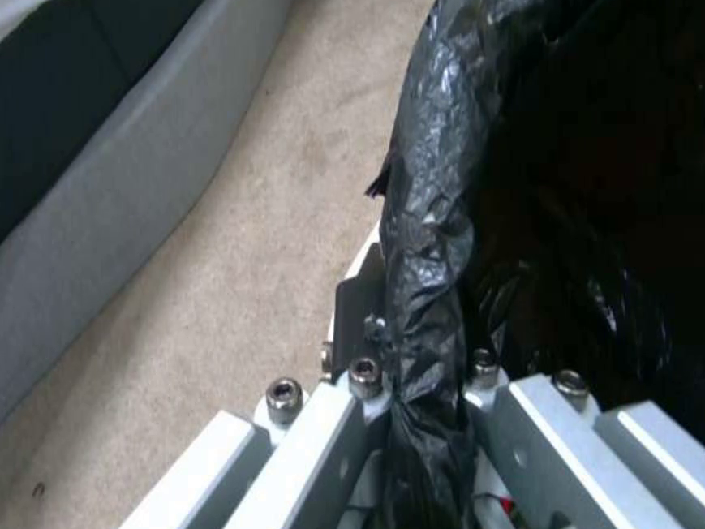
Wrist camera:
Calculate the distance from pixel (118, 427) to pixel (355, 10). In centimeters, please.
85.2 cm

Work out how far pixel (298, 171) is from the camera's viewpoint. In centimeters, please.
70.5 cm

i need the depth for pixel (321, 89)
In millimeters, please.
828 mm

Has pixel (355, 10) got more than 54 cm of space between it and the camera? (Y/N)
Y

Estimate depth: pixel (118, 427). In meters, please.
0.513 m

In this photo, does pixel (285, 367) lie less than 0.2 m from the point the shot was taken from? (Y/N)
N

